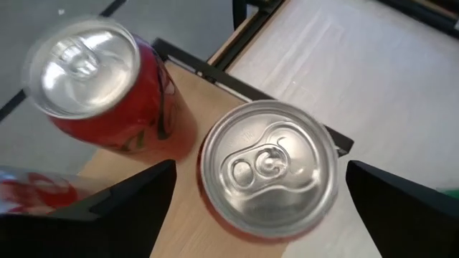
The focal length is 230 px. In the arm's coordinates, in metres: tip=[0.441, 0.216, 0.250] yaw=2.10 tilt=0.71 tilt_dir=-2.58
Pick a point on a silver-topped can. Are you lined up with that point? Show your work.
Silver-topped can: pixel (268, 158)
Spot straight below the gripper: (253, 171)
Gap right in the image ≈ 0.004 m
Gap up in the image ≈ 0.001 m
Image right, in the arm's axes = (cos(yaw), sin(yaw)) = (cos(2.10), sin(2.10)) = (-0.505, 0.863)
Image up, in the arm's axes = (-sin(yaw), cos(yaw)) = (-0.863, -0.505)
Move = gap right · image right + gap up · image up = 0.004 · (-0.505, 0.863) + 0.001 · (-0.863, -0.505) = (-0.003, 0.003) m
Goal = tip + move = (0.441, 0.216) + (-0.003, 0.003) = (0.438, 0.219) m
Length of the move = √((-0.003)² + 0.003²) = 0.004 m
Lined up (within 0.02 m)? 0.004 < 0.02, so yes
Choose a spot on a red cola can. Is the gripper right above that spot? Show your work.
Red cola can: pixel (101, 87)
Spot straight below the gripper: (253, 171)
Gap right in the image ≈ -0.069 m
Gap up in the image ≈ 0.035 m
Image right, in the arm's axes = (cos(yaw), sin(yaw)) = (cos(2.10), sin(2.10)) = (-0.505, 0.863)
Image up, in the arm's axes = (-sin(yaw), cos(yaw)) = (-0.863, -0.505)
Move = gap right · image right + gap up · image up = -0.069 · (-0.505, 0.863) + 0.035 · (-0.863, -0.505) = (0.005, -0.077) m
Goal = tip + move = (0.441, 0.216) + (0.005, -0.077) = (0.446, 0.139) m
Length of the move = √(0.005² + (-0.077)²) = 0.077 m
Lined up (within 0.02 m)? 0.077 ≥ 0.02, so no
